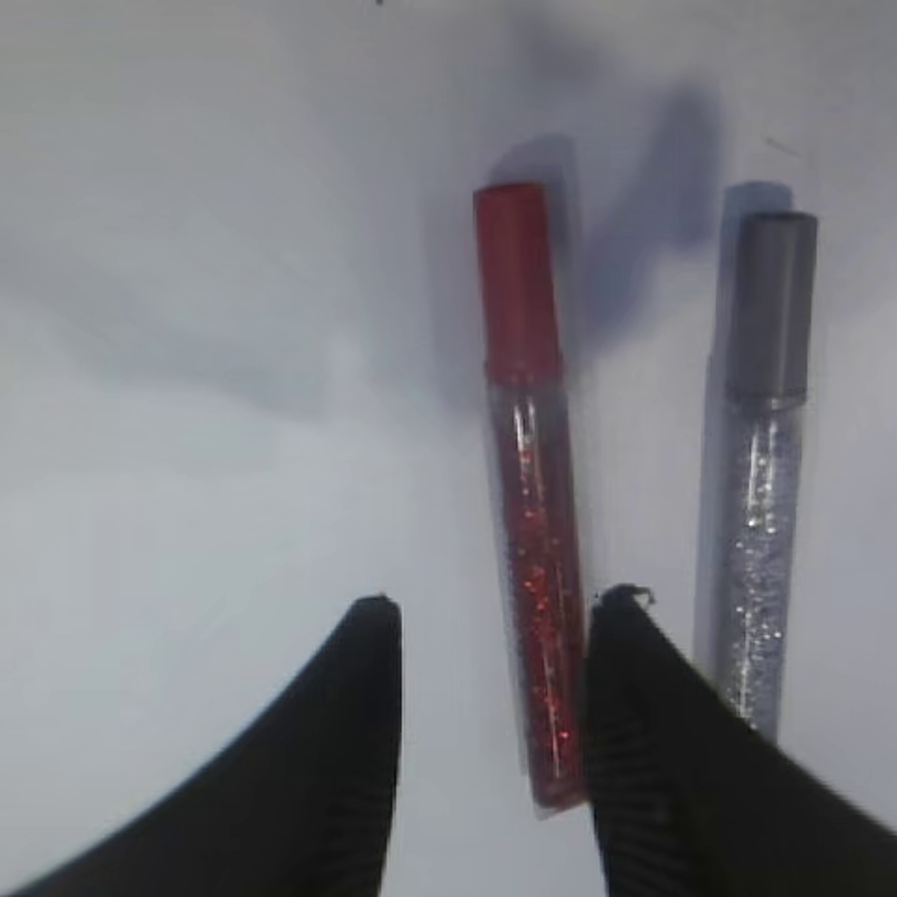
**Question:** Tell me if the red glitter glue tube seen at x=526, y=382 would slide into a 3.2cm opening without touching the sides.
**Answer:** yes

